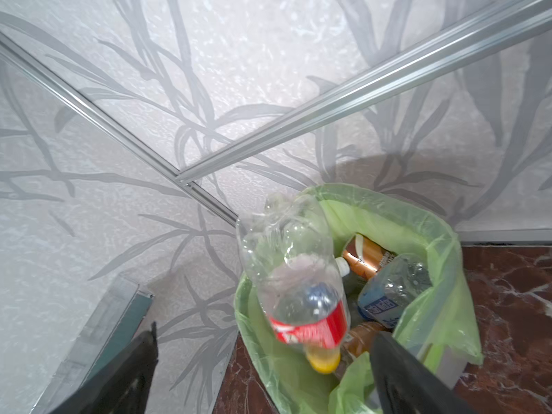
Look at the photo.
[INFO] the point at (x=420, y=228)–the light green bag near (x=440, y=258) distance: 3.5 cm.
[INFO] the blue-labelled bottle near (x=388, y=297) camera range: 32.0 cm.
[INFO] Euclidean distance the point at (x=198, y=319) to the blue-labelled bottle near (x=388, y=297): 61.3 cm.
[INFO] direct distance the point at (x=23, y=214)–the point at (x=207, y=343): 58.4 cm.
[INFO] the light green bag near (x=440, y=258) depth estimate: 22.7 cm.
